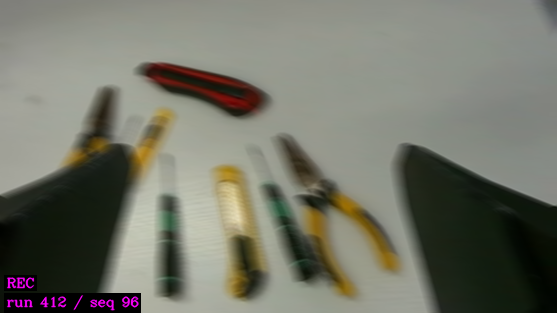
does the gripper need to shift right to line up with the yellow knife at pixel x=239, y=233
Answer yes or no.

No

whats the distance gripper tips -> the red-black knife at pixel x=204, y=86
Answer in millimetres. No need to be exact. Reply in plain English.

The red-black knife at pixel x=204, y=86 is located 356 mm from the end effector's fingertips.

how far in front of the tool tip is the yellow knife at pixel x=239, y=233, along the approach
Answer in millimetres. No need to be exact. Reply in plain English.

The approach-axis offset between the TCP and the yellow knife at pixel x=239, y=233 is 94 mm.

